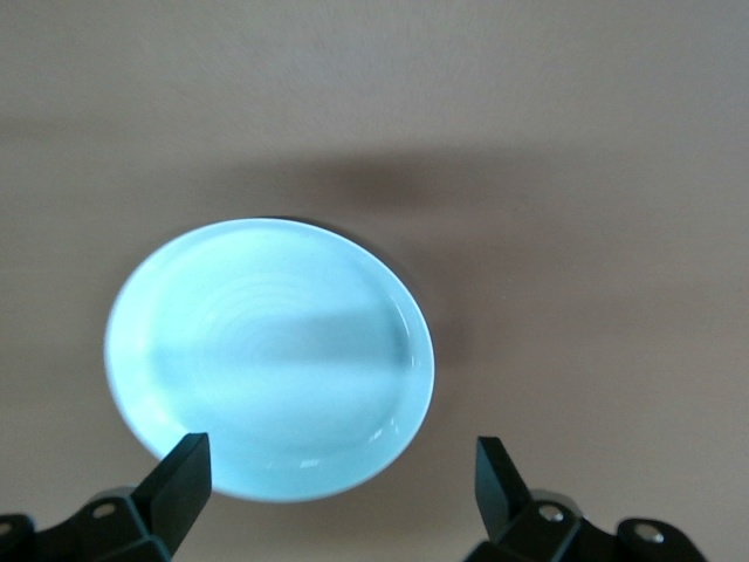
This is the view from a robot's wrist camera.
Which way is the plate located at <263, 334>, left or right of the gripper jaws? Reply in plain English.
Horizontally, the plate located at <263, 334> is offset from the gripper to the left.
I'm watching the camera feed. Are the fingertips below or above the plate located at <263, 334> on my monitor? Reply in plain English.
The fingertips appear below the plate located at <263, 334> in the photo.
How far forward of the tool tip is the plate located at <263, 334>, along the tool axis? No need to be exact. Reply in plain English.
The fingertips would come level with the plate located at <263, 334> after a forward move of 11 cm.
